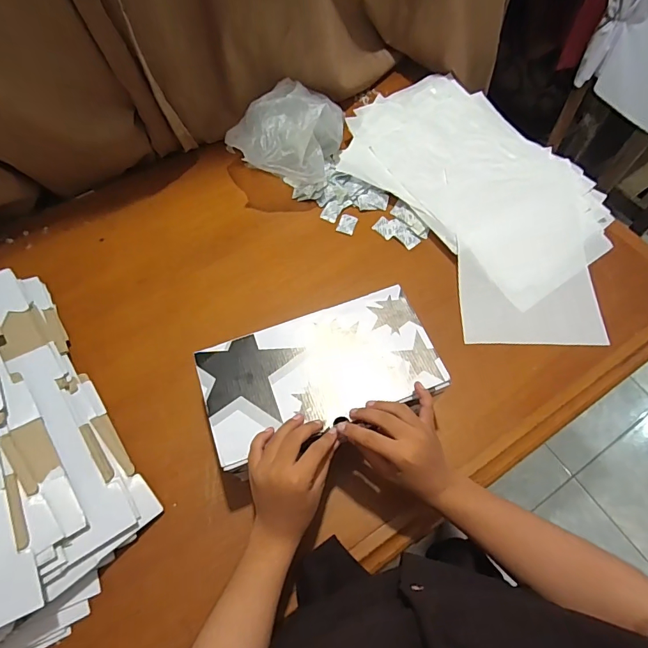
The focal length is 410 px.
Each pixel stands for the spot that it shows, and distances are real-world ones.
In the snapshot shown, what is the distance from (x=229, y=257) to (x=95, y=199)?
300 millimetres

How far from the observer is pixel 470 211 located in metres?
0.687

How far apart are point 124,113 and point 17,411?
468mm

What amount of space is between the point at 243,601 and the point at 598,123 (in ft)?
5.277

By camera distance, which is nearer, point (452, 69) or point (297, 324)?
point (297, 324)

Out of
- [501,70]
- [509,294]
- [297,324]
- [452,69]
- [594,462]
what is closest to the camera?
[297,324]

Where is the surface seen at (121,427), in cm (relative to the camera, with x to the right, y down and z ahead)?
(-27.7, 14.1, 56.5)

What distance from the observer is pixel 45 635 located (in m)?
0.457

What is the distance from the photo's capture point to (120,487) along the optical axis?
50.5 cm

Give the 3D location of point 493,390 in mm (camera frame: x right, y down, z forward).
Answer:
(243, 95, 594)

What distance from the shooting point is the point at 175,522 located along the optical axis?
521 millimetres

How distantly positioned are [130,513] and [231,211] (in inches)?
19.33

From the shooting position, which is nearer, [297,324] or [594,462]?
[297,324]

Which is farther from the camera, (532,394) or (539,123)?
(539,123)

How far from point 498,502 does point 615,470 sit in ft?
3.635

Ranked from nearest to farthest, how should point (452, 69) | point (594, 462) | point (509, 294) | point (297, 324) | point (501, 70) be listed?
point (297, 324)
point (509, 294)
point (452, 69)
point (594, 462)
point (501, 70)

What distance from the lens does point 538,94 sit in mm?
1524

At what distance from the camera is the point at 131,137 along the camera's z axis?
2.284ft

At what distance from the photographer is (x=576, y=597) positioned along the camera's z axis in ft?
1.096

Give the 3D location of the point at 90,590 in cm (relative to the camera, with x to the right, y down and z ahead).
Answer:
(-27.0, 30.7, 47.8)

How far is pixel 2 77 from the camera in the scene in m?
0.521

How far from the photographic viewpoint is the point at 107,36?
1.775 ft

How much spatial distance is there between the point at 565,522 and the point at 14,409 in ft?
4.384
